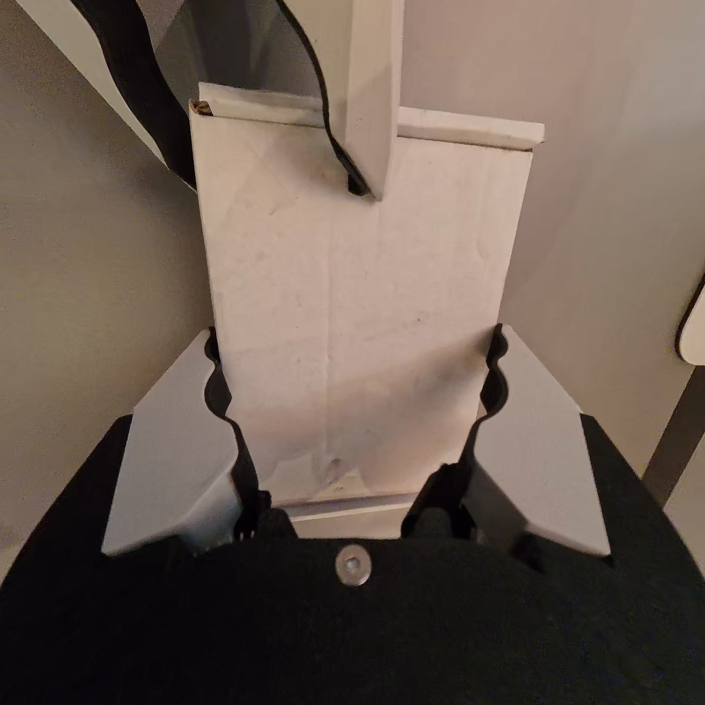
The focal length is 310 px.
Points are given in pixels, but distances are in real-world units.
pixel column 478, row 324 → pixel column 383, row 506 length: 93 mm
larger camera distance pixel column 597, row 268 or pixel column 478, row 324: Pixel column 597, row 268
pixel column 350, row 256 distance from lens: 104 mm
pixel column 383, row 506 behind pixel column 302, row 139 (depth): 57 mm
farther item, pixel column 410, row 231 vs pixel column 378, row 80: Pixel column 410, row 231
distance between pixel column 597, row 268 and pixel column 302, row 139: 187 mm
